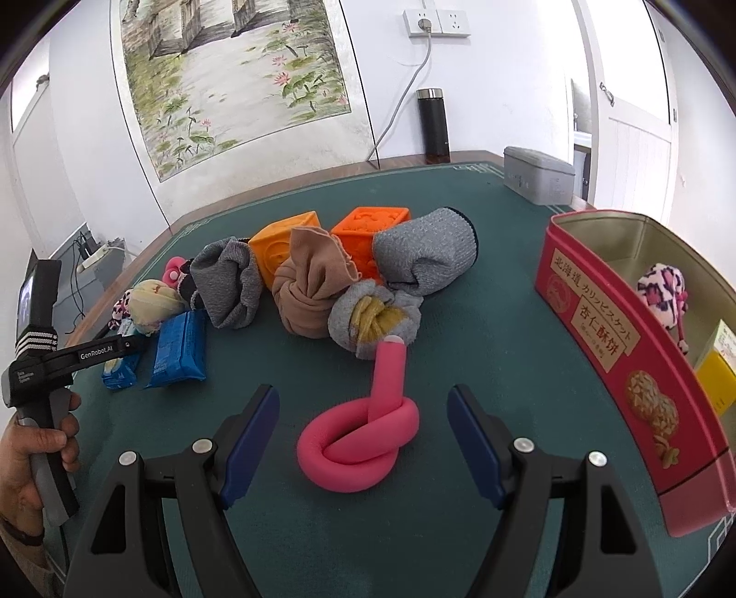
Q1. Find the depth of pixel (x=474, y=253).
A1. Roughly 21.8 centimetres.

Q2. what depth is the grey box @ (x=538, y=175) at
A2. About 30.1 centimetres.

Q3. What's the camera's distance to the knotted pink foam tube @ (x=364, y=442)?
A3. Estimated at 12.0 centimetres.

Q4. Can you tell how far pixel (x=571, y=135) is from the camera?
A4. It's roughly 59.6 centimetres from the lens.

